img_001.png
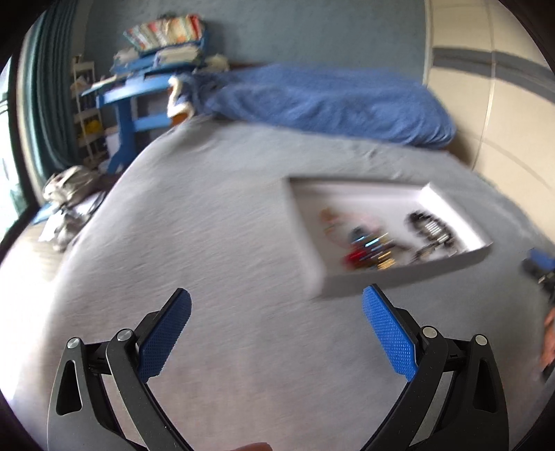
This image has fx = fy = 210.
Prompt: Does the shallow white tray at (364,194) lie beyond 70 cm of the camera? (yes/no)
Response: No

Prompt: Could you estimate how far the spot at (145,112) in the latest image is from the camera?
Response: The camera is 133.8 cm from the spot at (145,112) in the latest image.

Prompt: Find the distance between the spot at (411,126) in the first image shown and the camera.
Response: Approximately 74.7 cm.

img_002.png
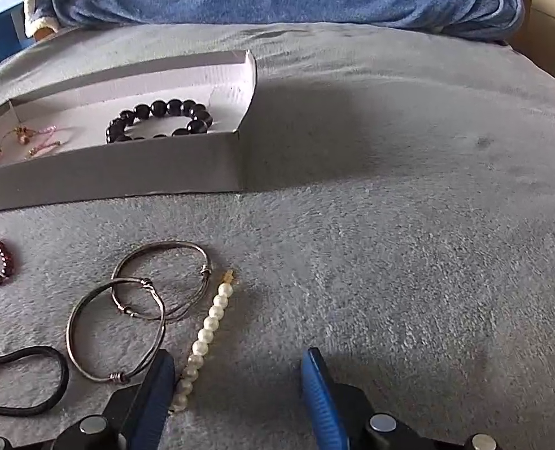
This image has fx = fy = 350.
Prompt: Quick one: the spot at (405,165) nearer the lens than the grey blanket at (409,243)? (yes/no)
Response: No

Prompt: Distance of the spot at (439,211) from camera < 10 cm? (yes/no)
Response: No

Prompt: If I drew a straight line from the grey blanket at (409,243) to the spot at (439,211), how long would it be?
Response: They're about 3.8 cm apart.

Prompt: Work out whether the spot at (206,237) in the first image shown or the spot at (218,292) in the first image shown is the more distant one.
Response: Farther: the spot at (206,237) in the first image shown

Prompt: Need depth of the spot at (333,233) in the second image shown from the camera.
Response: Somewhere near 16.9 cm.

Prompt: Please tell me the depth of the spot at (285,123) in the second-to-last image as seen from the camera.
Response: Approximately 80.1 cm.

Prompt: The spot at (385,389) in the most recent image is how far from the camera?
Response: The spot at (385,389) in the most recent image sits about 11.0 cm away.

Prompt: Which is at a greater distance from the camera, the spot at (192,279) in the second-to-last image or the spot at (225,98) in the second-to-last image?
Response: The spot at (225,98) in the second-to-last image.

